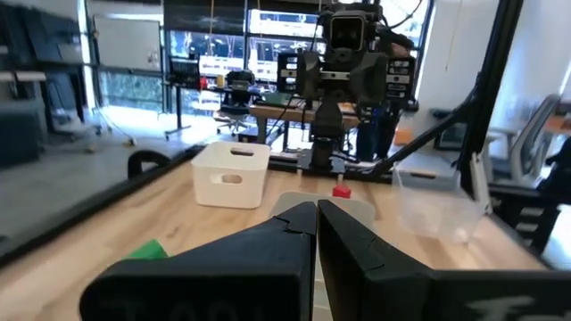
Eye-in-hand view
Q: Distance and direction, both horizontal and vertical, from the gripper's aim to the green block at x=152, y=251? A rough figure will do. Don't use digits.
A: left by one hundred eighty-eight millimetres, then down by one hundred seventy-nine millimetres
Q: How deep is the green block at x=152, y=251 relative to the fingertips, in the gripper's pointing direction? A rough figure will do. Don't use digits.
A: two hundred fifteen millimetres
